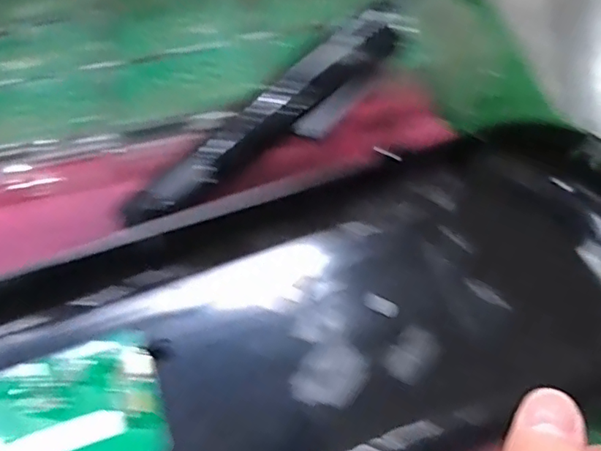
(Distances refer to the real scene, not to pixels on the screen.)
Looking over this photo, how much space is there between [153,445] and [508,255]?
294 mm

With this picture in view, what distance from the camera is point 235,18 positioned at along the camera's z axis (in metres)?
0.41

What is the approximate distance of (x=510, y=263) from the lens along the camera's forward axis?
16.54 inches

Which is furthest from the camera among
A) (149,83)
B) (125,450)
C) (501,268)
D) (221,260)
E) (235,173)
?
(501,268)

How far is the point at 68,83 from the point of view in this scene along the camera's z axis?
388mm

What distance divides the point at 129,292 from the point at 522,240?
11.49 inches

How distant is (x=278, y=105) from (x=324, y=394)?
6.17 inches

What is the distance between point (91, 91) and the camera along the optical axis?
1.263ft

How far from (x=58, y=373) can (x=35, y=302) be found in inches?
1.44

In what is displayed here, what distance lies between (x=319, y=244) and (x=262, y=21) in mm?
208

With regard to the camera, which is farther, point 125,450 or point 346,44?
point 346,44

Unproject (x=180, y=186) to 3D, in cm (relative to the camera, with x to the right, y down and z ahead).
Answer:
(-7.0, -2.3, 31.6)

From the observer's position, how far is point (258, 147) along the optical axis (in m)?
0.31

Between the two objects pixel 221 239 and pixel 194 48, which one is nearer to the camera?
pixel 221 239

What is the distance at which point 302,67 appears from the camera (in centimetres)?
30.2

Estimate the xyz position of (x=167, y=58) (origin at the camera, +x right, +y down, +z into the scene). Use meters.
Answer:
(-0.097, -0.122, 0.394)

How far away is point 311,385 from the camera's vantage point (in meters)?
0.27

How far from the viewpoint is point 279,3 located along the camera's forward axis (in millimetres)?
414

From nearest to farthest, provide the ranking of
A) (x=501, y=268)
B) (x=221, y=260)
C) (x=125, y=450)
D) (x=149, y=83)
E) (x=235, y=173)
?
(x=125, y=450) < (x=221, y=260) < (x=235, y=173) < (x=149, y=83) < (x=501, y=268)

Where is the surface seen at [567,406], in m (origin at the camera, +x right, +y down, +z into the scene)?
(0.076, 0.051, 0.155)

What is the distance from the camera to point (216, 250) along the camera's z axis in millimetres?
281

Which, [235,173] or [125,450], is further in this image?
[235,173]

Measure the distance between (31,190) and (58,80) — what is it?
85mm
